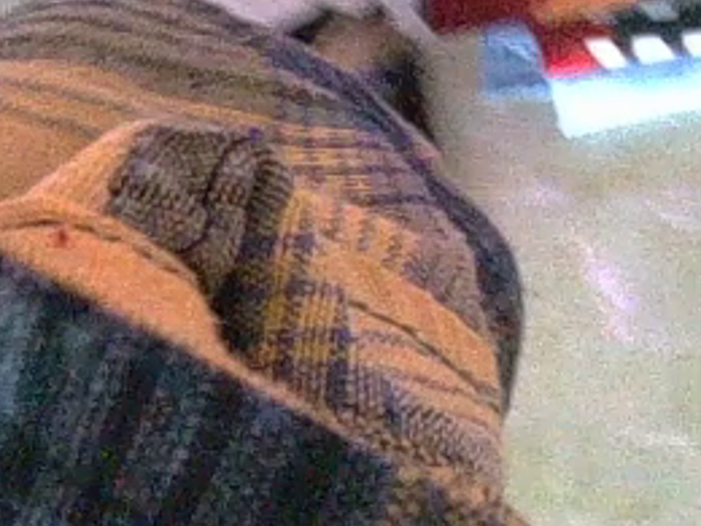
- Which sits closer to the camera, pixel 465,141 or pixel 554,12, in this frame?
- Pixel 554,12.
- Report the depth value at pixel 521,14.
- 35.0cm.
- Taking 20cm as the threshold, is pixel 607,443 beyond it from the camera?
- Yes.
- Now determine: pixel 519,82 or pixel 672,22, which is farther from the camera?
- Pixel 519,82.
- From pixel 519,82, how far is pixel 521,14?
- 7.8cm.
